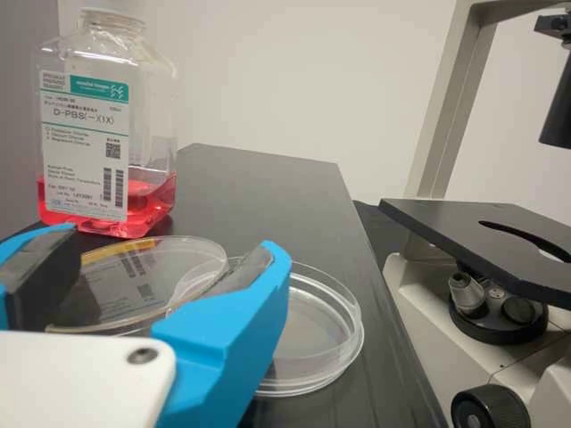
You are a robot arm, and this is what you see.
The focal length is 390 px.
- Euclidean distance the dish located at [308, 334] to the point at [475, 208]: 27.9 centimetres
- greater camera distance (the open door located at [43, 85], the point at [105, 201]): Not in the image
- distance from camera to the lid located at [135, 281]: 21.8 centimetres
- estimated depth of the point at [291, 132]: 101.9 centimetres
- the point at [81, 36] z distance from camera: 24.9 centimetres
